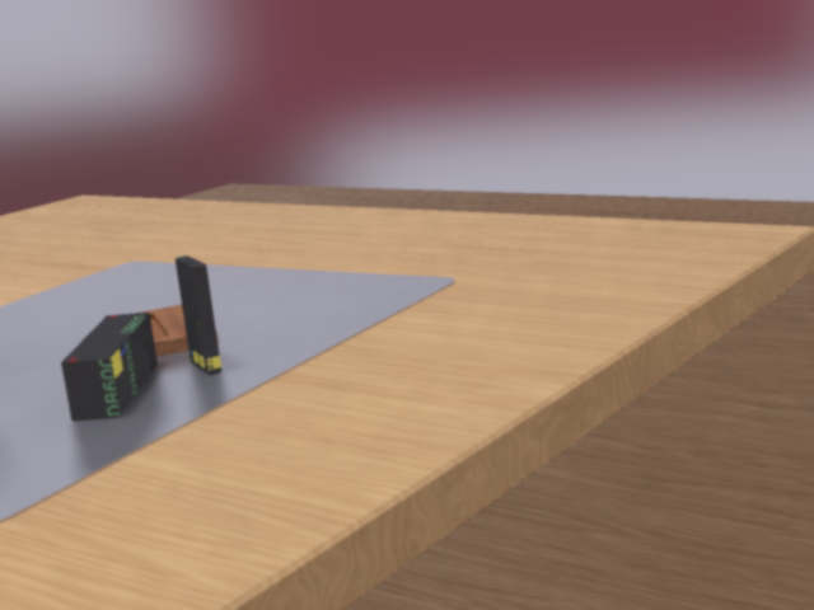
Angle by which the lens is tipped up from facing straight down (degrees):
75°
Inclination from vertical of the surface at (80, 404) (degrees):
0°
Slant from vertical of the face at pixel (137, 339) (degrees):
0°
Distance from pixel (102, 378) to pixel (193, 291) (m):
0.07 m
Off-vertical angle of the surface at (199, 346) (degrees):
1°
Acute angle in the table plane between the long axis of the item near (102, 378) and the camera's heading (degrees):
3°
